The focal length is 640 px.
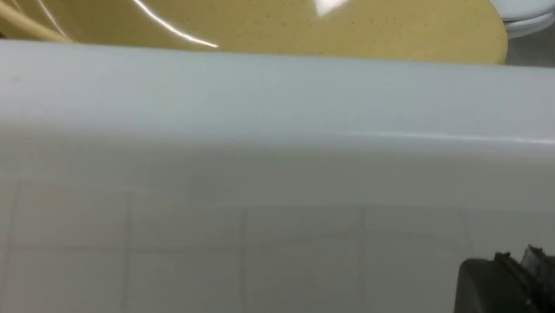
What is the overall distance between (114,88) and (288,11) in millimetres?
208

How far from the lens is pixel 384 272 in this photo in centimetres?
17.1

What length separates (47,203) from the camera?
0.15m

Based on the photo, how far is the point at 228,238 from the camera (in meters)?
0.16

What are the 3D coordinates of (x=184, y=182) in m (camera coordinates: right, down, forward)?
(-0.017, 0.005, 0.115)

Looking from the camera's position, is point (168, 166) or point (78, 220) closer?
point (168, 166)

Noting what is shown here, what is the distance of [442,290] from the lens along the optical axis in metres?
0.18

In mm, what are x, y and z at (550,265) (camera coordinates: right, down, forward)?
(46, 18, 109)

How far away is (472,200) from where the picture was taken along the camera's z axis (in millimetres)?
121

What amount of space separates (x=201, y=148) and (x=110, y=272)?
75 millimetres

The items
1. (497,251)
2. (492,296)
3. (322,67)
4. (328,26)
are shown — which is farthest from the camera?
(328,26)

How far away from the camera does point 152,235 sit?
0.16 meters

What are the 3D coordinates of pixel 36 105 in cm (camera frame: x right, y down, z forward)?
(-4.2, -0.9, 11.1)

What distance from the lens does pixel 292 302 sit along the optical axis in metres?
0.18

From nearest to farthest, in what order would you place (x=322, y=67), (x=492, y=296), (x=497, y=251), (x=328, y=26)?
(x=492, y=296) → (x=322, y=67) → (x=497, y=251) → (x=328, y=26)

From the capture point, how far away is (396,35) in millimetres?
282

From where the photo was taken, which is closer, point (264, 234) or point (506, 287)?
point (506, 287)

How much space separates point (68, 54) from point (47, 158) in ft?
0.07

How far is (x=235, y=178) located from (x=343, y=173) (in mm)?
19

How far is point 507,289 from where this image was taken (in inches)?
4.03

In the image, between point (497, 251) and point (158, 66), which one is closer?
point (158, 66)

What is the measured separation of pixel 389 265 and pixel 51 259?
8.8 centimetres

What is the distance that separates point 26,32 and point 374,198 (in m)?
0.10
